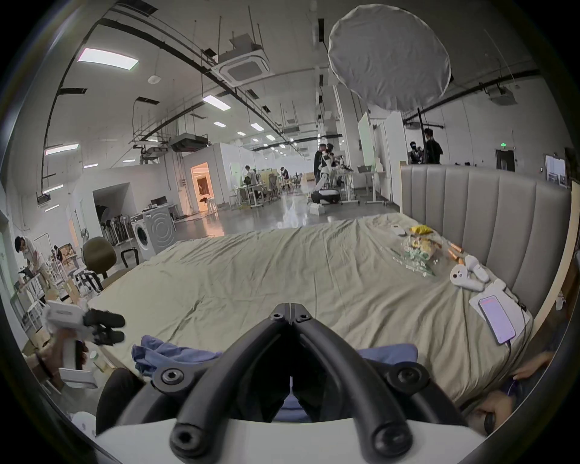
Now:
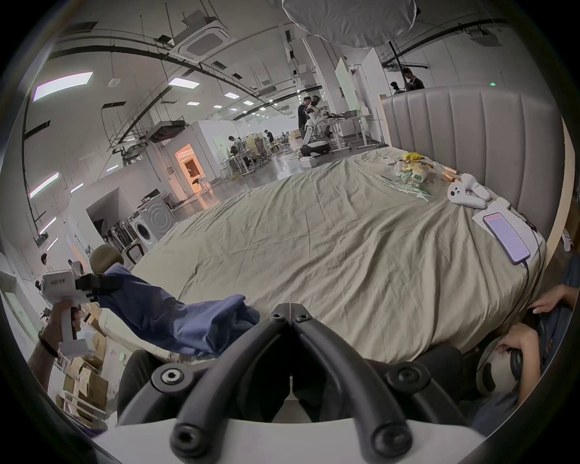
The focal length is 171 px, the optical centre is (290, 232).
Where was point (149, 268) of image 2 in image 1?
[143, 283]
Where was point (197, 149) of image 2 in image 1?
[212, 169]
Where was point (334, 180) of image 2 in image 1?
[345, 243]
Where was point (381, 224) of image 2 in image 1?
[385, 301]
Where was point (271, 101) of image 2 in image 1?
[292, 141]
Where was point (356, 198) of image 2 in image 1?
[365, 269]
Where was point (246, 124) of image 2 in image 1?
[264, 156]
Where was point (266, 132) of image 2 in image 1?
[282, 170]
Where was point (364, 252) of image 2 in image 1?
[367, 329]
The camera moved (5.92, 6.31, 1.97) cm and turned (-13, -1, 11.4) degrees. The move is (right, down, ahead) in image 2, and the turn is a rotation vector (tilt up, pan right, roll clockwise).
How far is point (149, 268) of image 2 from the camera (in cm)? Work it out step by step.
Match in image 1: (143, 283)
Lens distortion: too large to triangulate
Depth by eye ≈ 74.9 cm
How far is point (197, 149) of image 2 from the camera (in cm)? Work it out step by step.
Match in image 1: (212, 169)
Lens distortion: too large to triangulate
Depth by eye ≈ 606.9 cm
